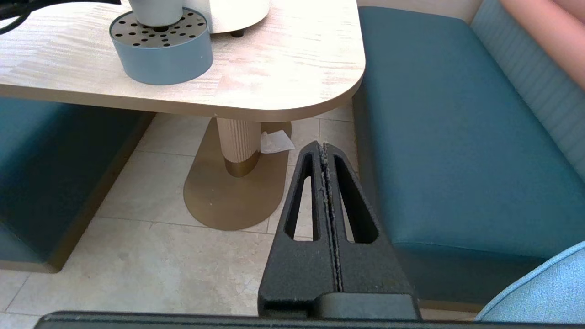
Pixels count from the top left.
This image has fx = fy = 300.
If I drew a straight line from the point at (154, 188) to the point at (169, 162), how long would it be? (Unit: cm) That's roughly 12.7 cm.
Camera-to-point at (305, 218) range? (Unit: cm) It's roughly 111.7 cm from the lens.
Give the depth of the point at (82, 266) relative to the camera. (Unit: cm) Roughly 91.2 cm.
Who's farther from the camera here, the point at (169, 162) or the point at (88, 121)? The point at (169, 162), I'd say.
